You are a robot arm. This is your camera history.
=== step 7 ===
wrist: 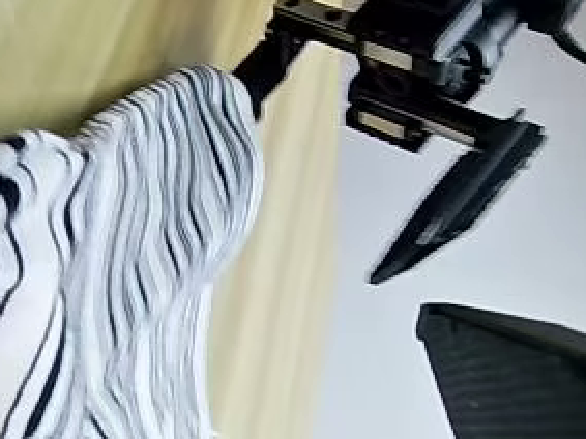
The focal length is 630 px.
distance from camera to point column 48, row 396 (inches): 6
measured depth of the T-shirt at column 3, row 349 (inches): 5
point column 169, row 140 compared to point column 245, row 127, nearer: point column 169, row 140
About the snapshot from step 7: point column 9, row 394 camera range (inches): 5
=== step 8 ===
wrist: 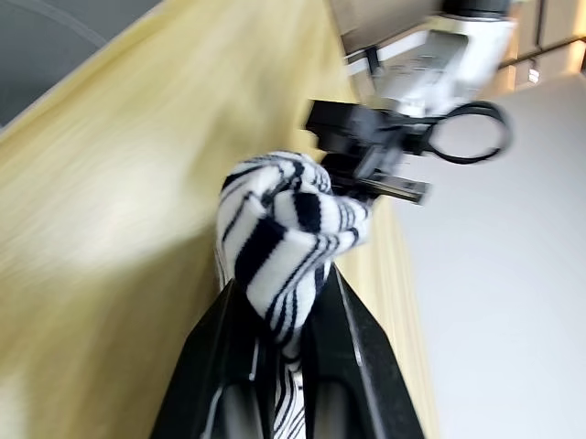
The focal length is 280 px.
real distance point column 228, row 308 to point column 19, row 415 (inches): 3
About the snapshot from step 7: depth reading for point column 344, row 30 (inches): 12
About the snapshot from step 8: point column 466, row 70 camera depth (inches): 9
